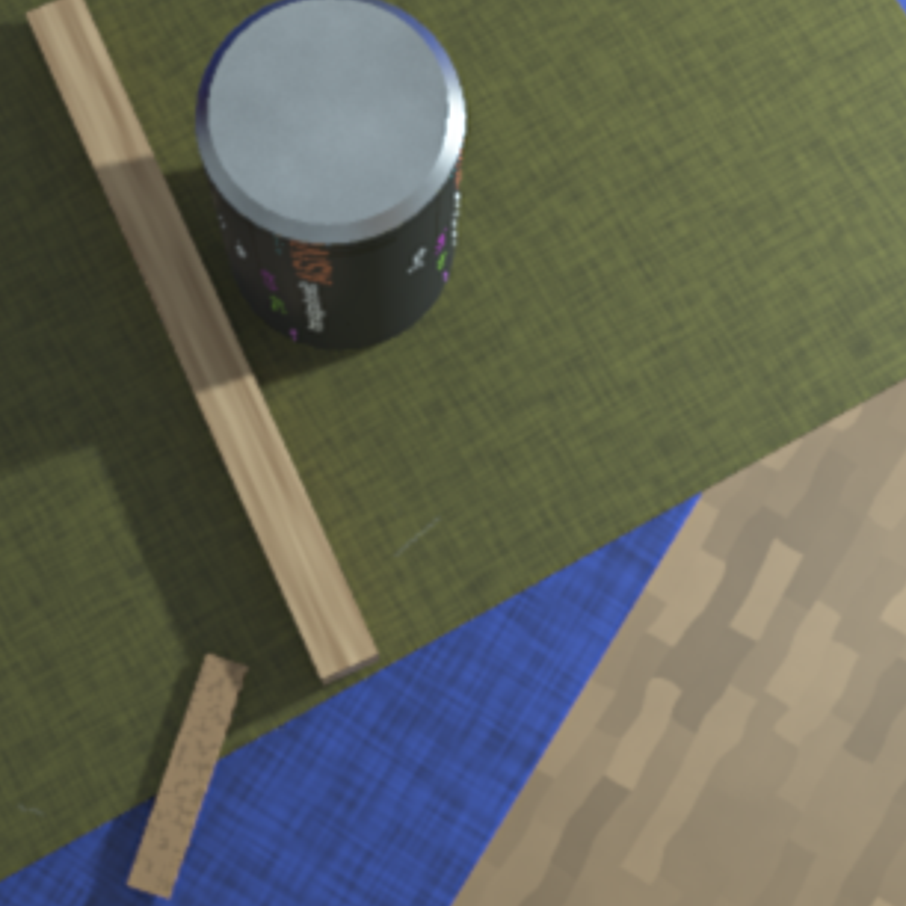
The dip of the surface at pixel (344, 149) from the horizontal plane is 0°.
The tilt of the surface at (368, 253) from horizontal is 89°.
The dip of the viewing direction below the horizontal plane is 76°.
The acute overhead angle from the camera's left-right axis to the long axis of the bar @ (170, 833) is 72°.
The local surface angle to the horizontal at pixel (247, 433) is 0°.
